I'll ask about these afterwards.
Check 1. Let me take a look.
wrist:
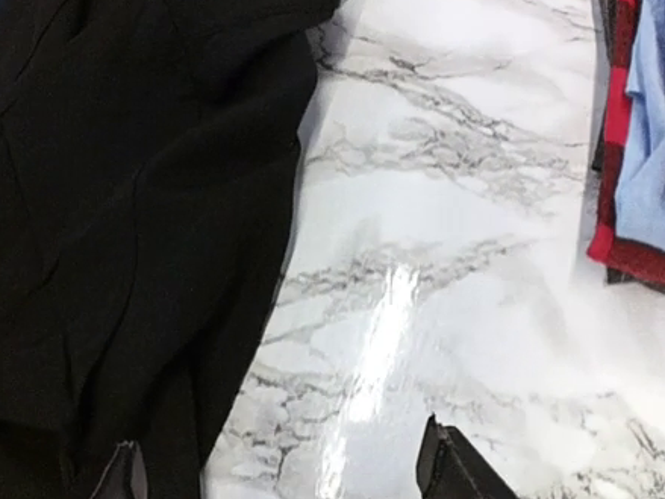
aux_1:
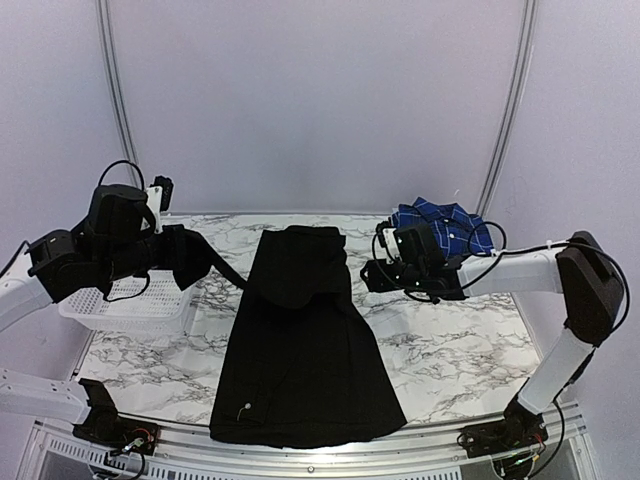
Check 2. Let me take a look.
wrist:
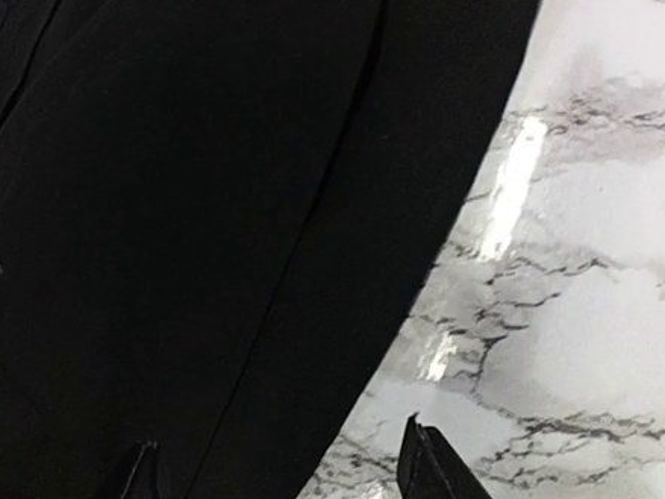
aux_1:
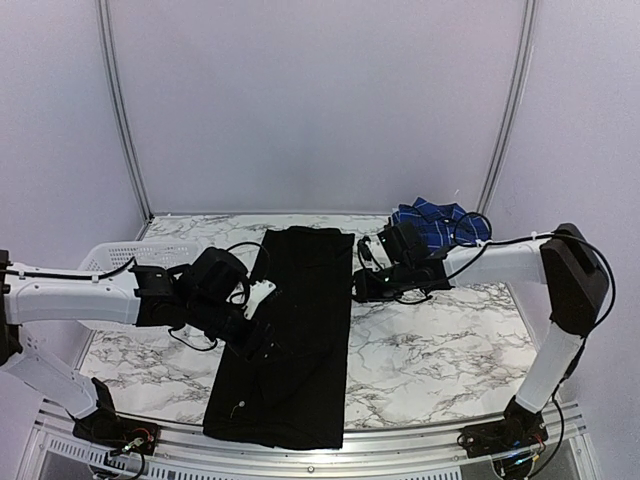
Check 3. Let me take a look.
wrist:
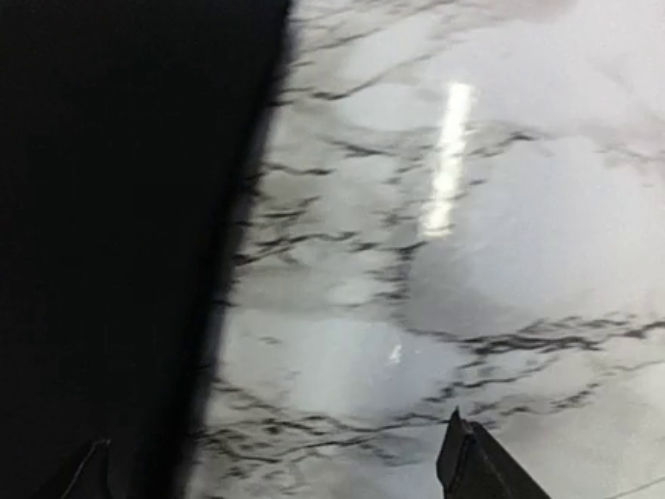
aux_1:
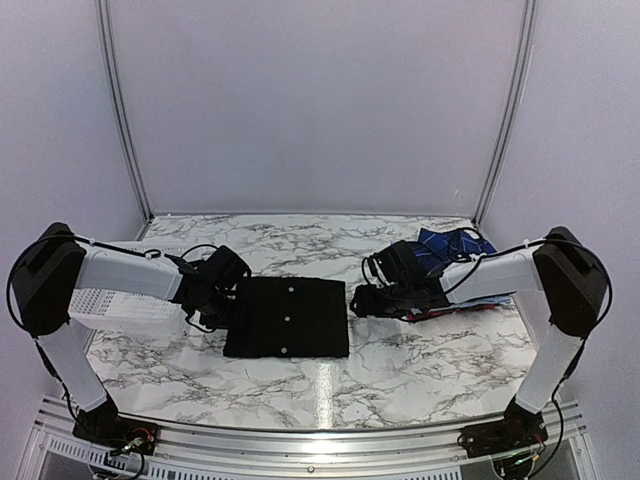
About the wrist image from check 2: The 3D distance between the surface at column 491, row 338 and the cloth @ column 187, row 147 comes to 11.3 centimetres.
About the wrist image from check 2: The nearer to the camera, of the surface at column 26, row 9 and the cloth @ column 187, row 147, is the cloth @ column 187, row 147.
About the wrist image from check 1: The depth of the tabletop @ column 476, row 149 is 22.7 centimetres.
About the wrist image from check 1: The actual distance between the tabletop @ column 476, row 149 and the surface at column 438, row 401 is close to 11.0 centimetres.
